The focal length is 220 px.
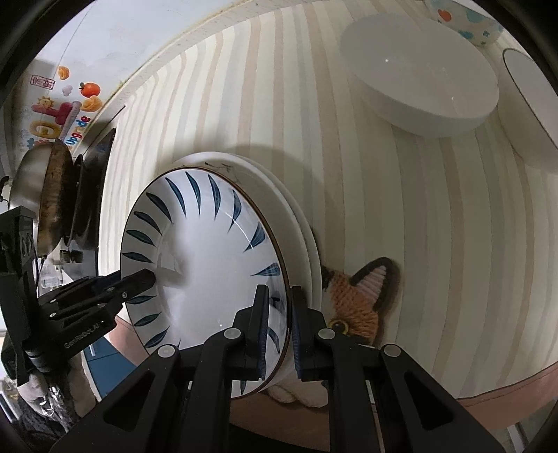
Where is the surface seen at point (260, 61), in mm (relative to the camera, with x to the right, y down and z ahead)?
(-20, -200, 185)

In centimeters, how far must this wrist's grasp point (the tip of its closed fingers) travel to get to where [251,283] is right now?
2.1

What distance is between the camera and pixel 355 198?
145 millimetres

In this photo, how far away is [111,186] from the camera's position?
31.6 centimetres

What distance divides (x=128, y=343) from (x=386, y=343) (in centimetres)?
38.8

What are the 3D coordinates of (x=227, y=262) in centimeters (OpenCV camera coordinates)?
(-3.5, 1.8, 14.6)

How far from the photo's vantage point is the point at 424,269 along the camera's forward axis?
123mm

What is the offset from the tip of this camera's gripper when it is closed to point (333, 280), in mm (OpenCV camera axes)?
(39, -5, 20)

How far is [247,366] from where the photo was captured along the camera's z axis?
63 millimetres

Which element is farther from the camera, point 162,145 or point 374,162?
point 162,145

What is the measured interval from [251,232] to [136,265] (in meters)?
0.131

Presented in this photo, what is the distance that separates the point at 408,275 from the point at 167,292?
7.90 inches

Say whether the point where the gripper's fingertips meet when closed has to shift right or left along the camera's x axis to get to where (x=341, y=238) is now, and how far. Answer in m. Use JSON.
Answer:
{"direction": "right", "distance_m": 0.044}

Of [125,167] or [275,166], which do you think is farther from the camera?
[125,167]

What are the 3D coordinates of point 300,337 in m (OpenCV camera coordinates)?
(0.008, 0.038, 0.074)

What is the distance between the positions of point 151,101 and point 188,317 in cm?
36.5

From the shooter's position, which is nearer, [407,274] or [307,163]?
[407,274]

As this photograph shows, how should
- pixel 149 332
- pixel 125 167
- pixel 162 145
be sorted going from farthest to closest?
pixel 125 167
pixel 162 145
pixel 149 332

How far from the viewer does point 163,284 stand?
179 millimetres

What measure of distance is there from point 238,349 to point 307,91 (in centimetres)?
20.1

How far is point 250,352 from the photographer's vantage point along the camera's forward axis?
0.069m

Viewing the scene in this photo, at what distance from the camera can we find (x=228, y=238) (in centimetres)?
14.4

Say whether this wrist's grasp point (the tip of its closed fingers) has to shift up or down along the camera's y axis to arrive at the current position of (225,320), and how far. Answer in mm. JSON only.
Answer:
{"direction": "down", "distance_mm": 26}

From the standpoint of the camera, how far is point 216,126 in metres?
0.203

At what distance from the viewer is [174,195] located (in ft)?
0.516

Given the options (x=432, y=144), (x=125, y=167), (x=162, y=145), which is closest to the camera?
(x=432, y=144)
